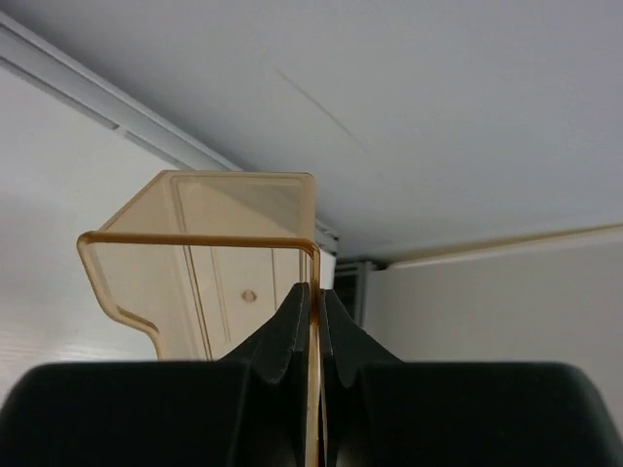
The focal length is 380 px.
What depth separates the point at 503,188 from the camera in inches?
20.87

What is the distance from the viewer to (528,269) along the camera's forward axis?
668 mm

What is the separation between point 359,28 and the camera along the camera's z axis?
32.8 cm

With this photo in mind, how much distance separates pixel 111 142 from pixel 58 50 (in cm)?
9.1

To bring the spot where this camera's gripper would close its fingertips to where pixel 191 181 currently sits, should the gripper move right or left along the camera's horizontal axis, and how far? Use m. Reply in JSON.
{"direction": "left", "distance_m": 0.058}

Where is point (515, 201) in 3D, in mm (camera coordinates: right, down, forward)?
(290, -54, 560)

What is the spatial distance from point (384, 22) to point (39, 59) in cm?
31.0

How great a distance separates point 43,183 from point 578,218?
0.684m

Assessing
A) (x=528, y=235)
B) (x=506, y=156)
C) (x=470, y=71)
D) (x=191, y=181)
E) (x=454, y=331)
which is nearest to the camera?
(x=191, y=181)

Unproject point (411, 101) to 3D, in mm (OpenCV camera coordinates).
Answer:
(97, -143, 400)

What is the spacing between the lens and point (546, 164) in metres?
0.464

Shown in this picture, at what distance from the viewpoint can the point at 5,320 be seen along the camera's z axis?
30.3cm

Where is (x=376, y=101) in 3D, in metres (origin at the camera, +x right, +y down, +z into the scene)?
(0.062, -0.146, 0.408)

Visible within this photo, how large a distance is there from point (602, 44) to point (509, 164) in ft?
0.600

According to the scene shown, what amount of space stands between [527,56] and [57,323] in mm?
468

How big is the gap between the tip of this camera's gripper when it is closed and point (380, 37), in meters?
0.275

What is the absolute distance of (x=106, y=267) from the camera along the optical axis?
13.9 cm

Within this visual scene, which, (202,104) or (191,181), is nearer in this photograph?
(191,181)

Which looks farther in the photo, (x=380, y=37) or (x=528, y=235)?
(x=528, y=235)

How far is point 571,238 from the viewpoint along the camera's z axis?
634mm

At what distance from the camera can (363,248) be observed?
83.3 cm

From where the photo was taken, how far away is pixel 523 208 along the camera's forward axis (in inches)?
22.67

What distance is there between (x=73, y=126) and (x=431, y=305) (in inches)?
25.86

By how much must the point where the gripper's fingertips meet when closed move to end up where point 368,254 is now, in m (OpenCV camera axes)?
(0.115, 0.015, 0.720)

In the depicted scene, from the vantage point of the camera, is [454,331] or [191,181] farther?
[454,331]

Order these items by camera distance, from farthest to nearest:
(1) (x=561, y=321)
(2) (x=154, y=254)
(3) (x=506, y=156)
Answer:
1. (1) (x=561, y=321)
2. (3) (x=506, y=156)
3. (2) (x=154, y=254)

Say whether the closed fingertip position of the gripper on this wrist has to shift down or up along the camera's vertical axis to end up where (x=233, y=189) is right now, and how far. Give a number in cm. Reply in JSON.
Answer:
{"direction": "up", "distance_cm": 4.5}
